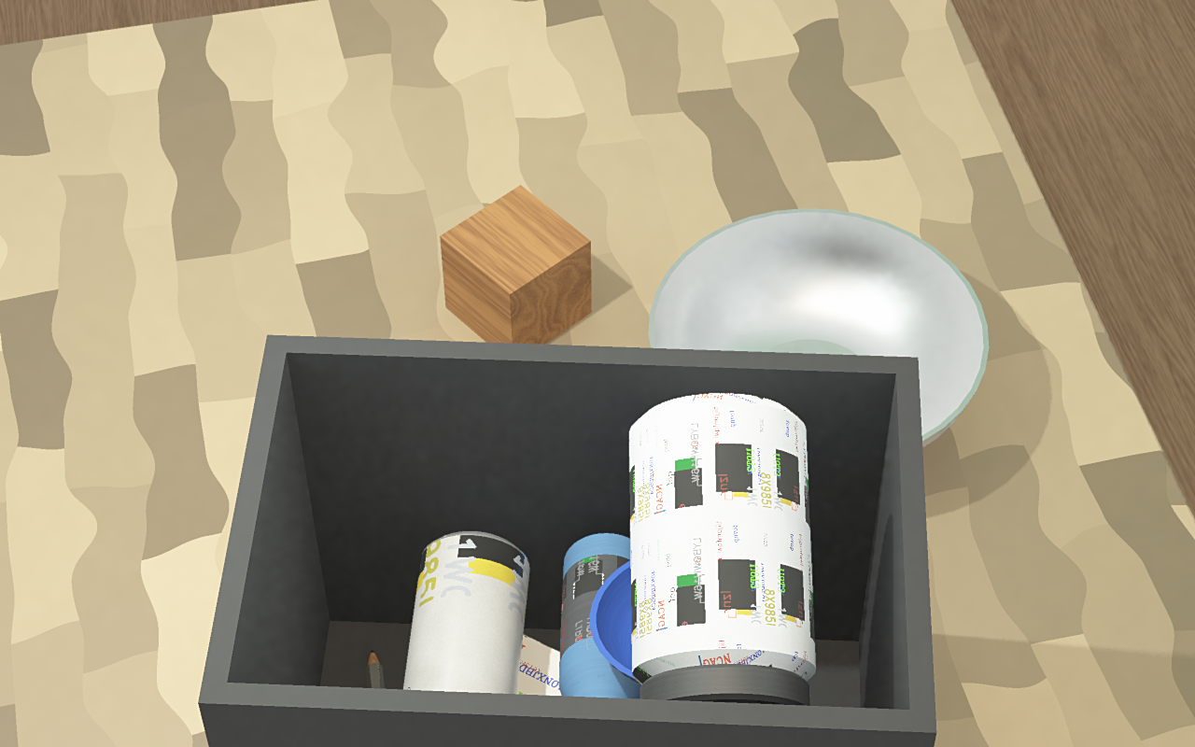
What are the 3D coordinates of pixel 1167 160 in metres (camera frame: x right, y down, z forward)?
(0.659, -0.247, 2.731)

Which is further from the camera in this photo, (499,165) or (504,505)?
(499,165)

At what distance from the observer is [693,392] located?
3.583 ft

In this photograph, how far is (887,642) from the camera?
1.072 meters

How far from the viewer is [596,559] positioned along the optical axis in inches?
45.04

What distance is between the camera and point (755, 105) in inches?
59.43

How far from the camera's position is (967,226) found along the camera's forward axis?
1.439 m

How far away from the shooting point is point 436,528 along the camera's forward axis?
1.183m

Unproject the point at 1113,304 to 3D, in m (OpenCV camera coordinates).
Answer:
(0.565, -0.075, 2.586)

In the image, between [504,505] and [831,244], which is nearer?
[504,505]

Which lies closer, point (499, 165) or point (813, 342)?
point (813, 342)

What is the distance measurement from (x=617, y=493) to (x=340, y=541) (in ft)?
0.487

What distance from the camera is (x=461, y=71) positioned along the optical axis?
1532 mm

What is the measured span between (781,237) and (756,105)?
16.1 centimetres

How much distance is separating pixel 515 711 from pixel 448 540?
0.600ft

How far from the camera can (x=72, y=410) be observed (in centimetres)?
134.9

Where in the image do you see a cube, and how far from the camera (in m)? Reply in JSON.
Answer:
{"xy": [516, 271], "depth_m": 1.334}

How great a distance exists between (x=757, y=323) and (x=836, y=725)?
457 mm
